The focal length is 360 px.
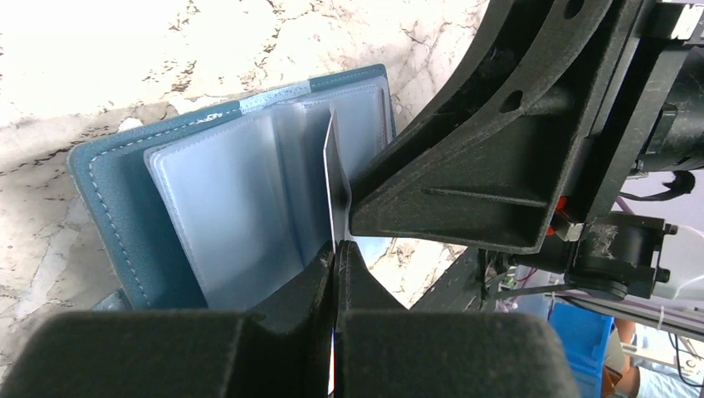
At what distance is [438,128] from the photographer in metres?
0.16

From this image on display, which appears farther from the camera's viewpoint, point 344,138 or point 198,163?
point 344,138

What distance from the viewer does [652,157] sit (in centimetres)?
14.6

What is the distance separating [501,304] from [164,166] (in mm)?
462

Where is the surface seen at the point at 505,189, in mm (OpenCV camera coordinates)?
(62, -6, 148)

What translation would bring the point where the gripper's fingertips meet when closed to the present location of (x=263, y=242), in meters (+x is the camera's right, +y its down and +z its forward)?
(-0.029, -0.003, -0.007)

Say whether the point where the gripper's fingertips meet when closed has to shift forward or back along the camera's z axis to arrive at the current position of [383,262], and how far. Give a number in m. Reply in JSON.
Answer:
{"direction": "forward", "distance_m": 0.089}

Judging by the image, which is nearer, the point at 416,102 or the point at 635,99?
the point at 635,99

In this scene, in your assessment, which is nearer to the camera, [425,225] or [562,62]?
[562,62]

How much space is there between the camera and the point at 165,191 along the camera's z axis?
0.10 m

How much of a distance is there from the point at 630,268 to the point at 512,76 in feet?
1.03

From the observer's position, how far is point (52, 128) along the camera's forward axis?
9.6 centimetres

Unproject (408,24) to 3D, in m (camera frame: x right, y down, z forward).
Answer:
(0.032, -0.107, 0.214)

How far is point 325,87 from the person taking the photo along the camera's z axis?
0.16 m

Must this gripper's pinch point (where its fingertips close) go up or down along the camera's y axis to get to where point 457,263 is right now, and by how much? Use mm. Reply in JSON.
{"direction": "down", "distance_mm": 38}

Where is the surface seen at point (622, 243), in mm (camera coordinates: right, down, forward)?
(264, 39, 352)

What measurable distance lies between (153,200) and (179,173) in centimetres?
1.3

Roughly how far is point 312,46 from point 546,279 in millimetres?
449

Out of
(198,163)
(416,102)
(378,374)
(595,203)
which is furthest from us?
(416,102)

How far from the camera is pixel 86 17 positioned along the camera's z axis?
9.8 cm

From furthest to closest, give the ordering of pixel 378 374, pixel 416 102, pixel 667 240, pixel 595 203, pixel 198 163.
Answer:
1. pixel 667 240
2. pixel 416 102
3. pixel 595 203
4. pixel 198 163
5. pixel 378 374

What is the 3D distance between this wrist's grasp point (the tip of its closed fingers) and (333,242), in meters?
0.01

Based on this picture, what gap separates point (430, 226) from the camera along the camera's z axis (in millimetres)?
158

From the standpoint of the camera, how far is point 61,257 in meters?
0.10

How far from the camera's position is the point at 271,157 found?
0.14m

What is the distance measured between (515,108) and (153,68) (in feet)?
0.40

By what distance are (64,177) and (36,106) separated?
19mm
